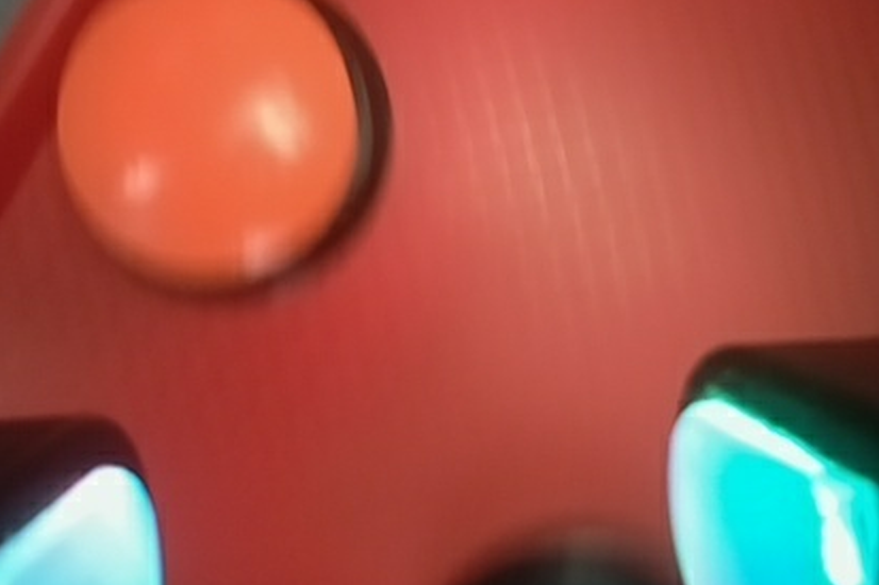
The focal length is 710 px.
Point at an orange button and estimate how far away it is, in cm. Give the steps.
Pixel: (207, 101)
Opposite edges: (58, 123), (358, 123)
Size in the image = 358 - 58 = 300 px
Real size ≈ 7.1 cm
Depth = focal length · real size / size in the image = 710 · 7.1 / 300 = 16.8 cm
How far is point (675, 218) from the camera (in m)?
0.197
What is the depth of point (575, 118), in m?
0.197
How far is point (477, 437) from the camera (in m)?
0.194
